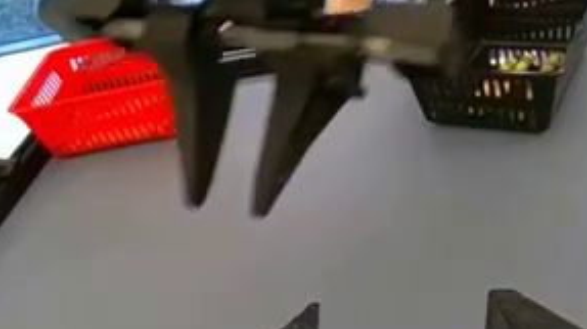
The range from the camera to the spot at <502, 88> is 17 in.
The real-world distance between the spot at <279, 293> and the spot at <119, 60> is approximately 13 in.
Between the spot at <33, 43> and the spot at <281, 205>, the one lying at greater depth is the spot at <33, 43>.
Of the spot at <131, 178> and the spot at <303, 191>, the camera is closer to the spot at <303, 191>.
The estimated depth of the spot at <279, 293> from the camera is 14 in.
